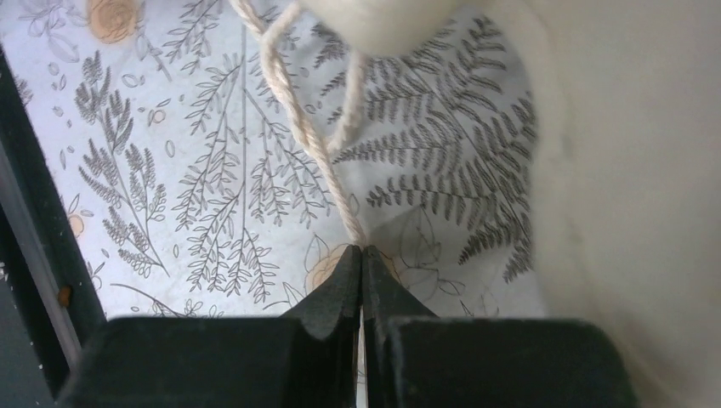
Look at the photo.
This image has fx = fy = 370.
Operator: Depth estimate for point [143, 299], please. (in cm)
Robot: It's 16.8 cm away.
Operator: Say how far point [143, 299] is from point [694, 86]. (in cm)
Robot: They're about 24.4 cm apart.
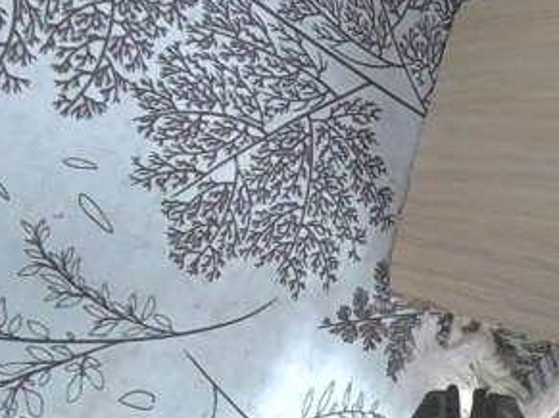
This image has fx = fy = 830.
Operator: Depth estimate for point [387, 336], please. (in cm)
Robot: It's 20.2 cm away.
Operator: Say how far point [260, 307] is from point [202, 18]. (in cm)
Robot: They're about 6.1 cm apart.
